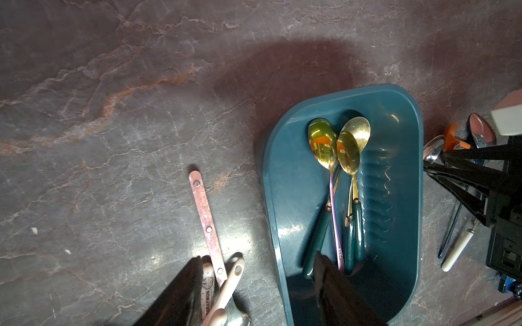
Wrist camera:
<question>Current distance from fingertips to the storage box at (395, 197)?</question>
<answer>My estimate: 202 mm.</answer>
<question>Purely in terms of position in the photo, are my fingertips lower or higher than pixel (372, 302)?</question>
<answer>The fingertips are higher in the photo.</answer>
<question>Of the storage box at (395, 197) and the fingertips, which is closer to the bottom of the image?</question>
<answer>The fingertips are closer to the bottom edge than the storage box at (395, 197).</answer>
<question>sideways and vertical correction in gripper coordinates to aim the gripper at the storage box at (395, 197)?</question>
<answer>Move 161 mm right and 45 mm down.</answer>
